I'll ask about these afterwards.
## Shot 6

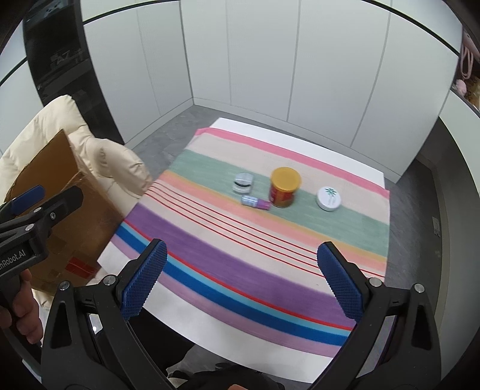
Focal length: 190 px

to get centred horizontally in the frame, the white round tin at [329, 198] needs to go left.
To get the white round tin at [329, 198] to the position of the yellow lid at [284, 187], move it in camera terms 11.0 cm left, 2.2 cm up and 3.6 cm back.
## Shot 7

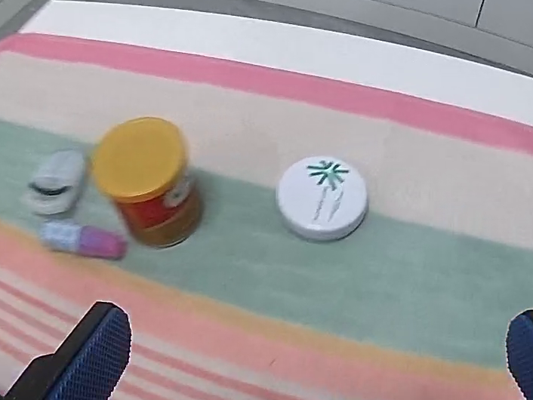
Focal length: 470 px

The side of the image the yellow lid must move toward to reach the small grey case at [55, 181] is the left.
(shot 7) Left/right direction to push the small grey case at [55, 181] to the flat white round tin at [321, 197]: right.
